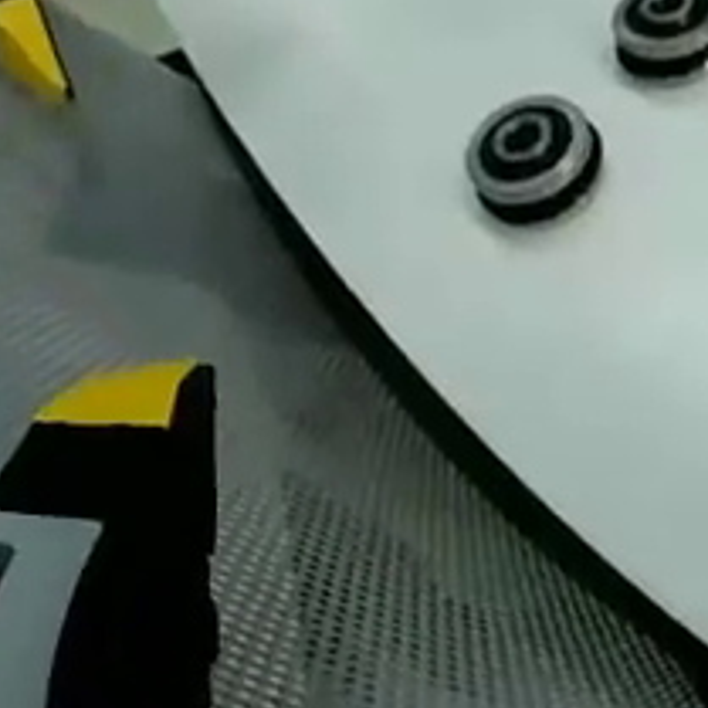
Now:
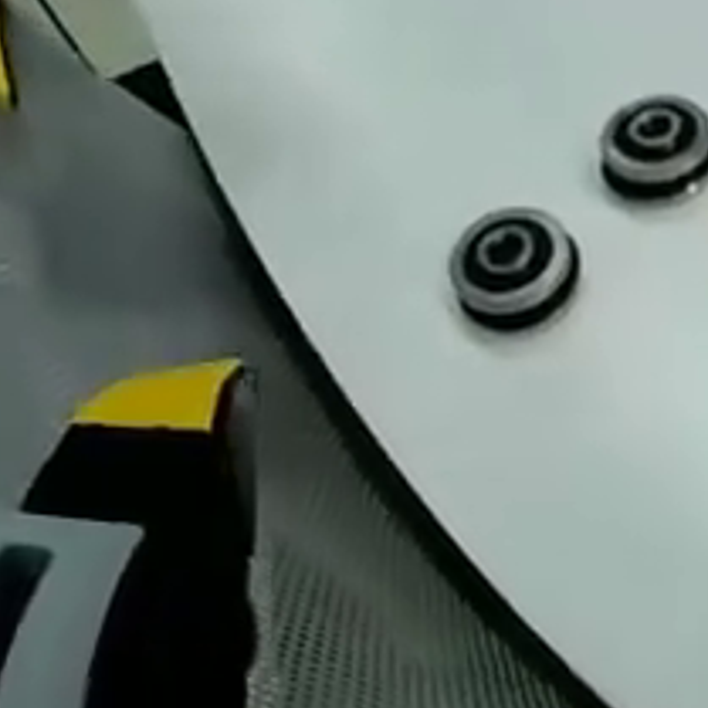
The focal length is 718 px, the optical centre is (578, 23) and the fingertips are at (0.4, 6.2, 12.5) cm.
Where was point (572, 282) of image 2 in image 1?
[593, 168]
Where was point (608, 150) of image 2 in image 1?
[620, 31]
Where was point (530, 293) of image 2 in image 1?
[549, 180]
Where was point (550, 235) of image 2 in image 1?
[568, 120]
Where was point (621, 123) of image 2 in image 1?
[633, 2]
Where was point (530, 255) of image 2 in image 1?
[548, 142]
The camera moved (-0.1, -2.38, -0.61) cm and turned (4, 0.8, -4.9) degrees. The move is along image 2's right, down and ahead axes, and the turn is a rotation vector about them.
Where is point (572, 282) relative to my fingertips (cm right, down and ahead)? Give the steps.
Same point in image 1: (593, 168)
Lens distortion: too large to triangulate
Estimated depth ~ 22.5 cm
Right of the camera ~ -0.2 cm
Down from the camera ~ 8.5 cm
From the fingertips = (right, down, depth) - fingertips = (-0.2, 8.5, 22.5) - (0.4, 6.2, 12.5) = (-0.6, 2.3, 10.0) cm
Would the fingertips close on that exact spot? no
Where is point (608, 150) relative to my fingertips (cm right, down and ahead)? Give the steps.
Same point in image 1: (620, 31)
Lens distortion: small
Corrected for the turn = (620, 31) rotated by (-4, -0.8, 4.9) degrees = (607, 84)
Shift in y = 84 - 150 = -66 px
Pixels from centre = 84 - 23 = 61 px
Depth = (focal length * move down - pixels from centre * move ahead) / shift = (718 * (-2.38) - 61 * (-0.61)) / (-66) = (-1708.84 - (-37.21)) / (-66) = -1671.63 / (-66) = 25.3 cm
Right of the camera = (x - centre x) * depth / focal length = (608 - 578) * 25.3 / 718 = 1.1 cm
Down from the camera = (y - centre y) * depth / focal length = (150 - 23) * 25.3 / 718 = 4.5 cm
From the fingertips = (right, down, depth) - fingertips = (1.1, 4.5, 25.3) - (0.4, 6.2, 12.5) = (0.7, -1.7, 12.8) cm
Would the fingertips close on that exact spot? no
